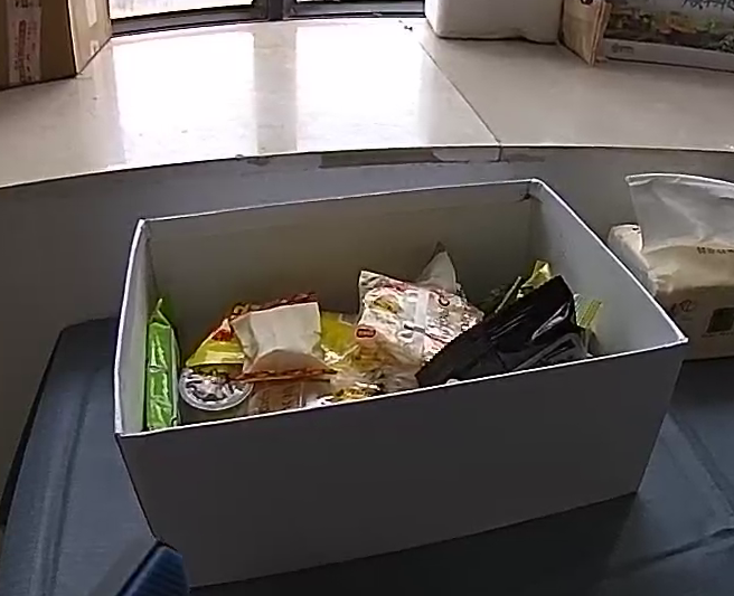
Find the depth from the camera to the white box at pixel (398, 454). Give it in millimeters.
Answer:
326 millimeters, roughly.
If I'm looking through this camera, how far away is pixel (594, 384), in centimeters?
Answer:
It's about 33.0 centimeters away.
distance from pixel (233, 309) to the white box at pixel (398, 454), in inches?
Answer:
Looks like 7.3 inches.
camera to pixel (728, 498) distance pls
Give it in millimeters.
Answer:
Around 386 millimeters.
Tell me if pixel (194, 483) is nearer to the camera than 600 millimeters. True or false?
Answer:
true
